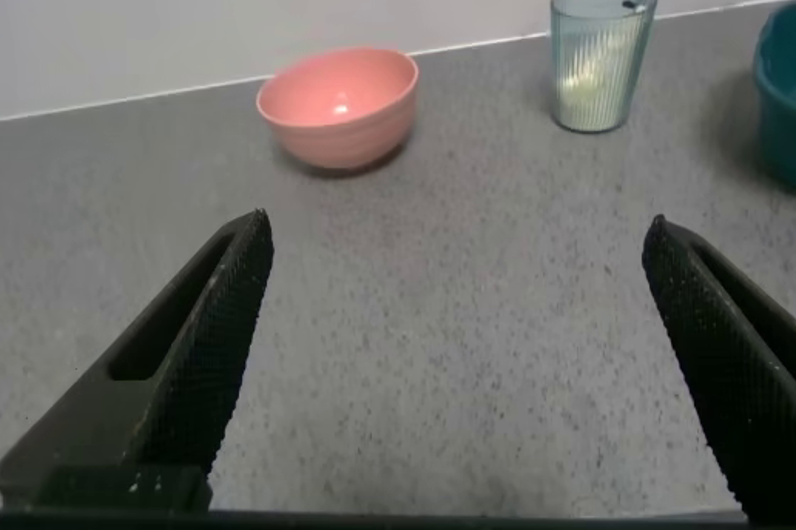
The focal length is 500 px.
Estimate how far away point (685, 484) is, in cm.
24.2
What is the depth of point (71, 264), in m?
0.435
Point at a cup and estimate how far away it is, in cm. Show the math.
Location: (599, 56)
Opposite edges: (553, 57), (642, 57)
Apparent size = 642 - 553 = 89 px
Physical size ≈ 7.3 cm
Distance = focal length * physical size / apparent size = 500 * 7.3 / 89 = 41.0 cm
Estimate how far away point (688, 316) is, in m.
0.101
